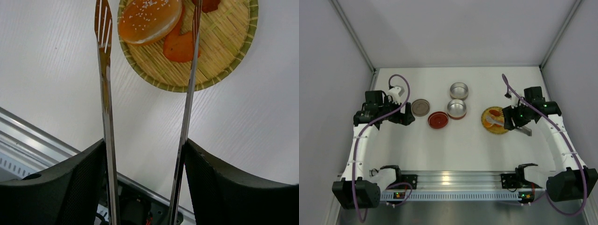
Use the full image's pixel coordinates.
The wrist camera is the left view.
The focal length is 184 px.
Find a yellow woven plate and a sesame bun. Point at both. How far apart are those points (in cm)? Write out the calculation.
Yellow woven plate: at (221, 52), depth ≈ 24.7 cm
Sesame bun: at (148, 19), depth ≈ 20.5 cm
Offset in the image plane ≈ 10.2 cm
Depth offset = 24.7 - 20.5 = 4.2 cm
Straight-line distance = √(offset in the image plane² + depth offset²) = √(10.2² + 4.2²) = 11.0 cm
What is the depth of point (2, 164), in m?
0.390
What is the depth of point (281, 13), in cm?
23.3
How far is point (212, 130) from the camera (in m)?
0.300
